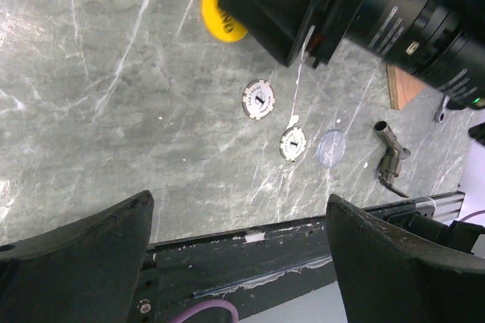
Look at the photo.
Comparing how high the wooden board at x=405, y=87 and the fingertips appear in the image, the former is higher.
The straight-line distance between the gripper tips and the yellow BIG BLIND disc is 174mm.
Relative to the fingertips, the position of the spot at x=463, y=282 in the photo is lower.
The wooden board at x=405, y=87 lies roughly 388mm from the fingertips.
